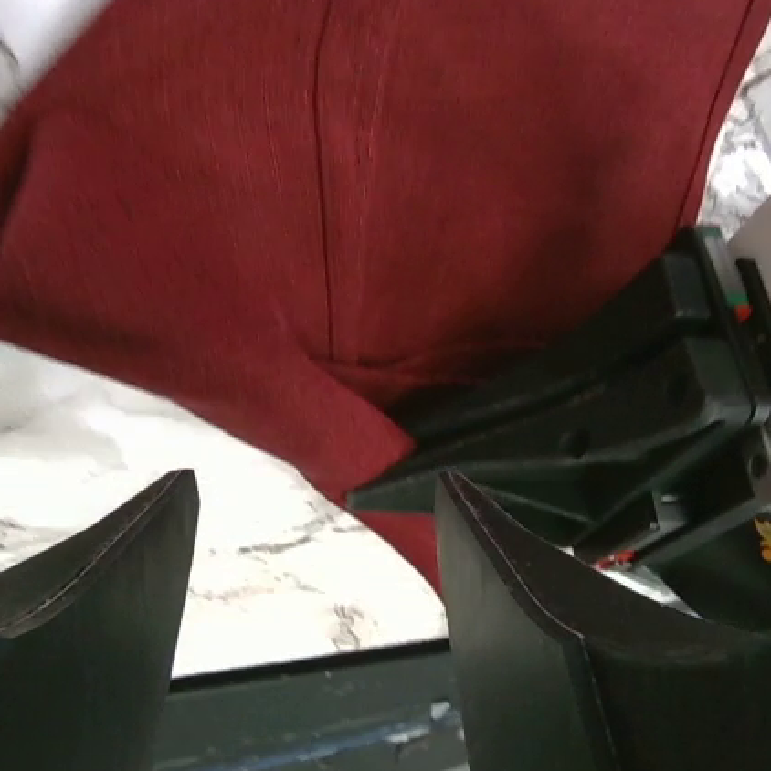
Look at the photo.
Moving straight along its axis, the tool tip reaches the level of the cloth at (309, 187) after 8.8 cm.
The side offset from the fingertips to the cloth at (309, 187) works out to 0.3 cm left.
